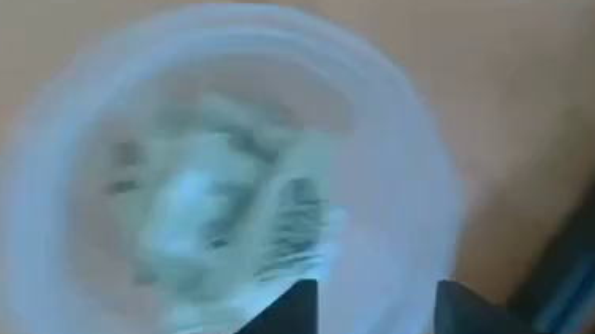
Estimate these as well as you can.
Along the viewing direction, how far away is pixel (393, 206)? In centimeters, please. 18.4 centimeters
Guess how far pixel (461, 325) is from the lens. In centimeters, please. 8.4 centimeters
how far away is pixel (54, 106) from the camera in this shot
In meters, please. 0.151 meters
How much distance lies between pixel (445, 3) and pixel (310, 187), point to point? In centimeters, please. 7.8 centimeters
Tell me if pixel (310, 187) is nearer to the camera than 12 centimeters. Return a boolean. False
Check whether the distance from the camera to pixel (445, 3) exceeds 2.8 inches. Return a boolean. True
